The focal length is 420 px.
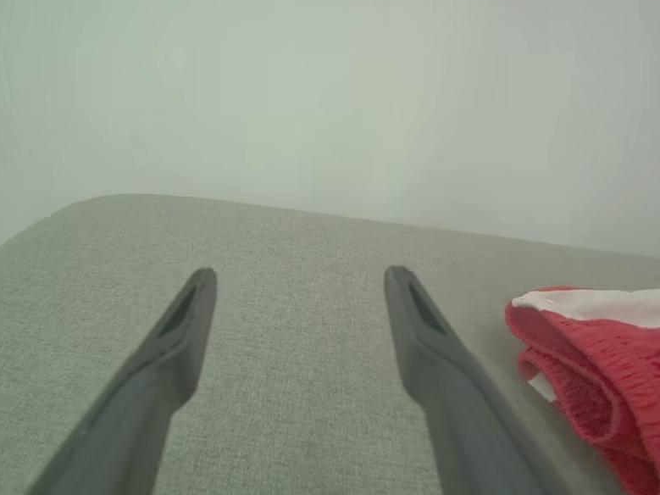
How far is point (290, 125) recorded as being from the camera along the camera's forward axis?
588 mm

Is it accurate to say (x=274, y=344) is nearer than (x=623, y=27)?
Yes

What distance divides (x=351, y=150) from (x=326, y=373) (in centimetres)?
41.7

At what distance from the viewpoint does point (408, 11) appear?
525 mm

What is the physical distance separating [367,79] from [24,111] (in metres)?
0.519

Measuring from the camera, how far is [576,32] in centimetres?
52.8

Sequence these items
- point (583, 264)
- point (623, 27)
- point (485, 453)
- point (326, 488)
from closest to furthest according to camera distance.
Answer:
point (485, 453) < point (326, 488) < point (583, 264) < point (623, 27)

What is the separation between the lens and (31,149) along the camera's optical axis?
0.618 metres

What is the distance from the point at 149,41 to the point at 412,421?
577 millimetres

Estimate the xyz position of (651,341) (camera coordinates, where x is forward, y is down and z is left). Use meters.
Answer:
(0.221, 0.049, -0.169)

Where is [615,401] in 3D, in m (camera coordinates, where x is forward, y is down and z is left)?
(0.195, 0.073, -0.134)

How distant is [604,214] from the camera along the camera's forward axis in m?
0.624

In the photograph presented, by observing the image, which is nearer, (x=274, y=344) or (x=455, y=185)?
(x=274, y=344)

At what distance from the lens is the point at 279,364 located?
0.812 ft

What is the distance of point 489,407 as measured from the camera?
0.226 feet

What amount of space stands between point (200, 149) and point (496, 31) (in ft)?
1.392

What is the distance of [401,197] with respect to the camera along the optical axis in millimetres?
628

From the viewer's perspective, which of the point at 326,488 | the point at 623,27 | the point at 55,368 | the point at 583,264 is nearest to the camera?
the point at 326,488

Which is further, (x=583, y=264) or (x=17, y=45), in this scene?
(x=17, y=45)

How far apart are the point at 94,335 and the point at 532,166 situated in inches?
22.96

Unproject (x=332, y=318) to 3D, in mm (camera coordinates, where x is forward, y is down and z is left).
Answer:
(288, 50, -2)

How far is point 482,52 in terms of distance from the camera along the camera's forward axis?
54.2 cm

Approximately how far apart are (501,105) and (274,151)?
12.31 inches
